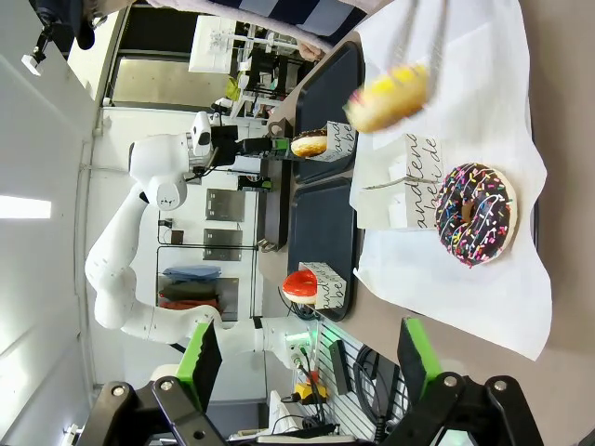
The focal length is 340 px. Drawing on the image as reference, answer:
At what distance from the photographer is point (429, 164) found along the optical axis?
34.8 centimetres

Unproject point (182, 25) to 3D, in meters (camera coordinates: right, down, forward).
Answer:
(-1.466, -2.513, 3.437)

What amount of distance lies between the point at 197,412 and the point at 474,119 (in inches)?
13.29

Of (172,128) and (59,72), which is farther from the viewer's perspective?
(172,128)

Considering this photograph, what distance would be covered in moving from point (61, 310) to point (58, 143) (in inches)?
65.84

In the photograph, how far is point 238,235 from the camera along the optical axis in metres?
3.87

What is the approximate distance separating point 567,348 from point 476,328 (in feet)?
0.32

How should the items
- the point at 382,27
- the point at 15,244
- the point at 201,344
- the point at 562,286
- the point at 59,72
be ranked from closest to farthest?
the point at 201,344 → the point at 562,286 → the point at 382,27 → the point at 15,244 → the point at 59,72

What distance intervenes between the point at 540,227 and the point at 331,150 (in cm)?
38.3

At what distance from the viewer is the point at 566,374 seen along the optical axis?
0.642 ft

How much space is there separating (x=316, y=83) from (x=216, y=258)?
331.6 centimetres

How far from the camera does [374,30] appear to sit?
44.8 centimetres

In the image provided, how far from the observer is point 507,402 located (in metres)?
0.07

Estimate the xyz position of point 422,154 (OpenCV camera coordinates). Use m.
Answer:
(0.132, -0.083, 0.349)

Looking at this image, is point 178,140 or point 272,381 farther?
point 272,381

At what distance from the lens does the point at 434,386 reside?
8.5 cm

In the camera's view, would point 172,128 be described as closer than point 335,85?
No

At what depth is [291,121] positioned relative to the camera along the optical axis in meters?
0.89

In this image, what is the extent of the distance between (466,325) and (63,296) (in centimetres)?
369.0

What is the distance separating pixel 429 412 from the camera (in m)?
0.07

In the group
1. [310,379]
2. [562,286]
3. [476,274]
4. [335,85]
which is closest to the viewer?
[562,286]

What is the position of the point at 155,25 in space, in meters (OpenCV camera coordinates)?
(-1.800, -2.517, 3.345)

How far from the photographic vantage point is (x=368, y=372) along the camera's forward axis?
0.70m
